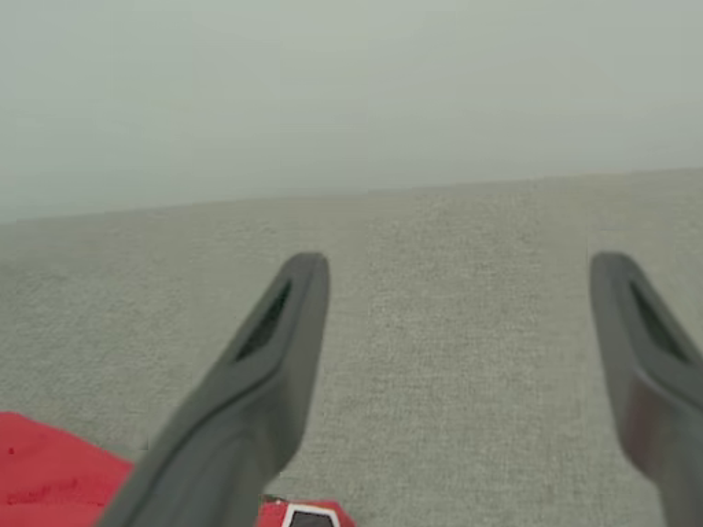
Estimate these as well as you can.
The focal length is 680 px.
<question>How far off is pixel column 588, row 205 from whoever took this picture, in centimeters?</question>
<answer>Approximately 43.0 centimeters.</answer>
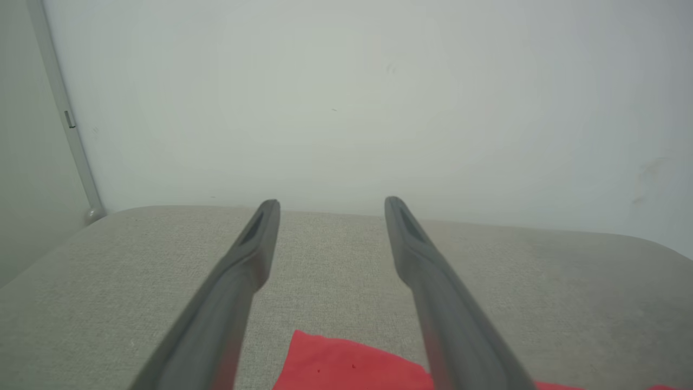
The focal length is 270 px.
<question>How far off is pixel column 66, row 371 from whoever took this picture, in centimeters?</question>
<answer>Approximately 20.1 centimeters.</answer>
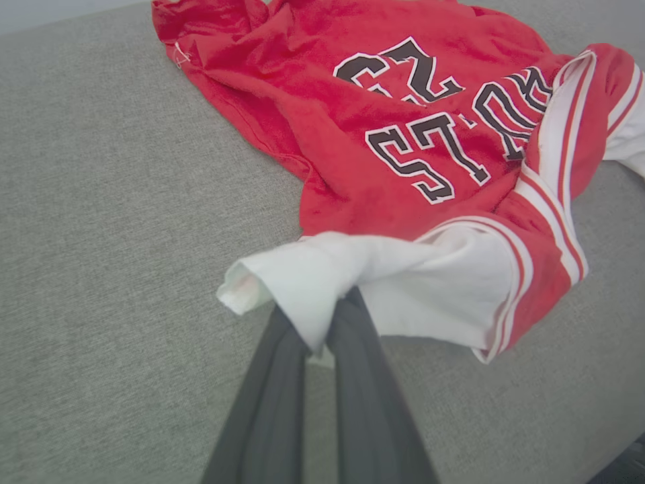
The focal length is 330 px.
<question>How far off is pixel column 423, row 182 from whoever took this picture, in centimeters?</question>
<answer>Approximately 21.6 centimeters.</answer>
